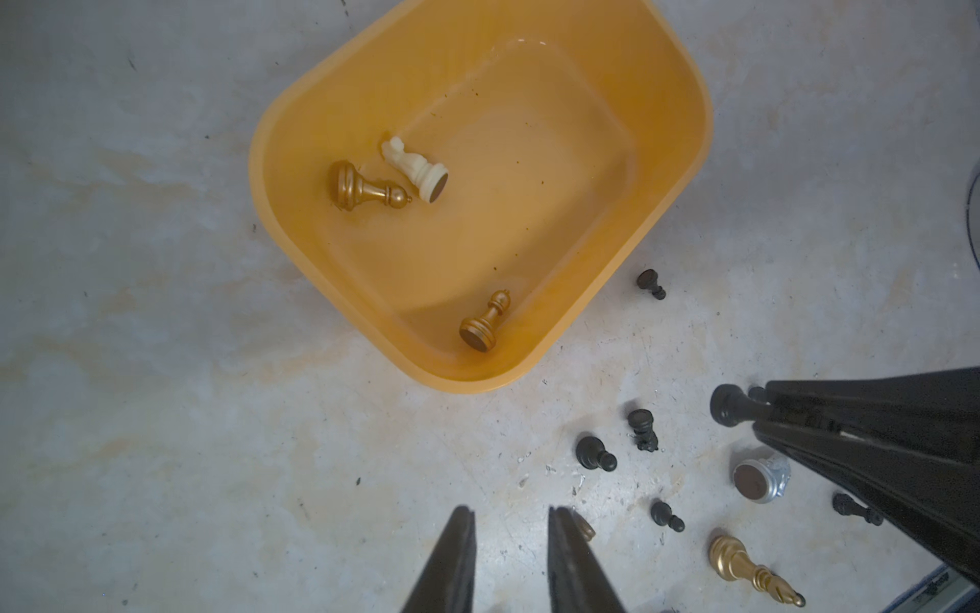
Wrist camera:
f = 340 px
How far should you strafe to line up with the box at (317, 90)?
About 8.4 centimeters left, I think.
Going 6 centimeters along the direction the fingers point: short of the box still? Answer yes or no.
yes
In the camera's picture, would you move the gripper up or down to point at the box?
Camera frame says up.
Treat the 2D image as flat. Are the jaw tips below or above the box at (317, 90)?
In the 2D image, the jaw tips are below the box at (317, 90).
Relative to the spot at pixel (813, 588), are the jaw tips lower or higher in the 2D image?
In the 2D image, the jaw tips appear higher than the spot at pixel (813, 588).
